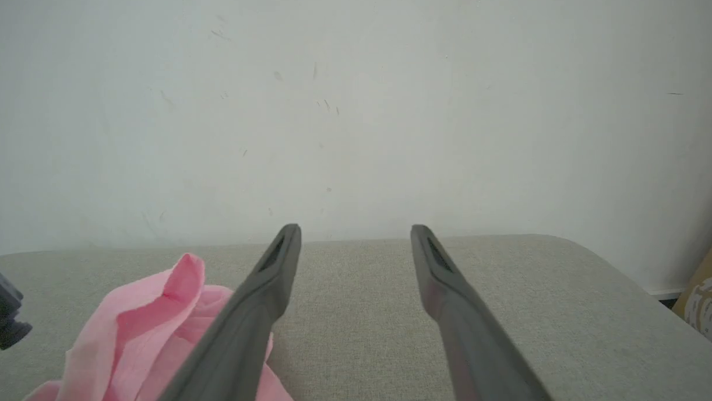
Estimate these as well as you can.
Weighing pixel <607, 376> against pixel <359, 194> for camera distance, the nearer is pixel <607, 376>.
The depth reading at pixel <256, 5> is 0.43 m.
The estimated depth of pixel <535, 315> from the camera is 0.32 m.
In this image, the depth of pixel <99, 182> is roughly 0.56 m.
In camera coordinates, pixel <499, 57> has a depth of 0.47 m.
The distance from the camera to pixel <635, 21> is 0.45 m.
